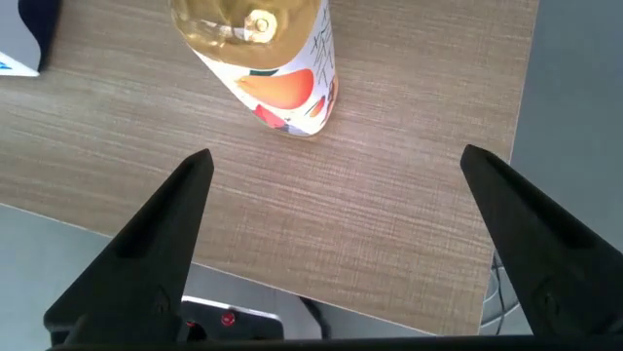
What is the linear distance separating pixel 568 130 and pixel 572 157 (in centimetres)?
8.6

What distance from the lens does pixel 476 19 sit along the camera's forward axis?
0.256 m

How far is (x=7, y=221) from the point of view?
1090 mm

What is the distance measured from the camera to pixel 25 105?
0.298 m

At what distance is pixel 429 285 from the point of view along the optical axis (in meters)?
0.231

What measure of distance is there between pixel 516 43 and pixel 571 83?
100.4cm

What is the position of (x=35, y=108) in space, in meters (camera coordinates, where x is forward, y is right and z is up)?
(0.296, -0.260, 0.062)

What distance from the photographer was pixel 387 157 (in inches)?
9.74

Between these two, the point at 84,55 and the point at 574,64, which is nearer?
the point at 84,55

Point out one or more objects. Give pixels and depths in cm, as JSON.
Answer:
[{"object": "drink bottle", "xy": [282, 83], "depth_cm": 15.0}, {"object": "scanner", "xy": [23, 35], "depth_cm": 27.3}]

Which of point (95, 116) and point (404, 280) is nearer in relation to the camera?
point (404, 280)

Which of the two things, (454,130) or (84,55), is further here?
(84,55)

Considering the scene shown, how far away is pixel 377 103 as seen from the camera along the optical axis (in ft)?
0.837

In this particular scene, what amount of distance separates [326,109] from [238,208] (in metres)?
0.106

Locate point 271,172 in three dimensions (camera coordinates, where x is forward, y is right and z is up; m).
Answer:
(0.257, -0.032, 0.002)

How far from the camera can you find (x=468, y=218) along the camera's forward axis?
0.769 ft

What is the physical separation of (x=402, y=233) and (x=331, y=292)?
6.9 centimetres

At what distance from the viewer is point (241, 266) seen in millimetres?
248
